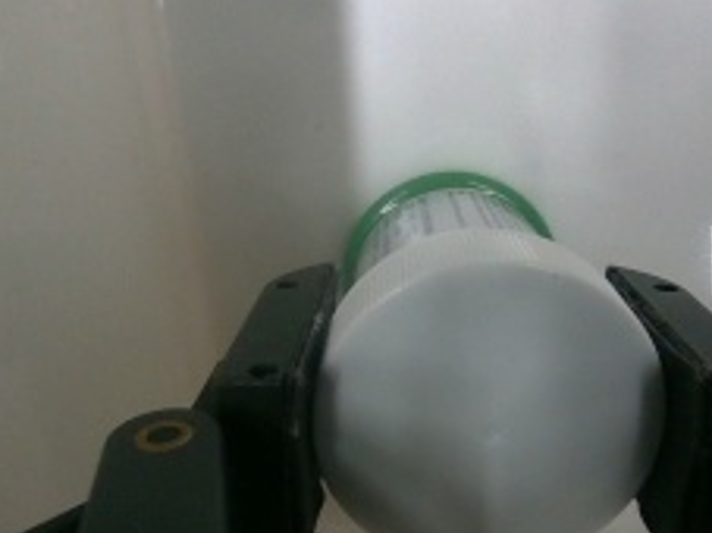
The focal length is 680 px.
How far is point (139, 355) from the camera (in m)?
0.142
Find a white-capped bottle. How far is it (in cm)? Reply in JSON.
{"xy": [487, 399], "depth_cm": 7.8}
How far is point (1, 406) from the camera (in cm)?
14.8
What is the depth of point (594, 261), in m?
0.131
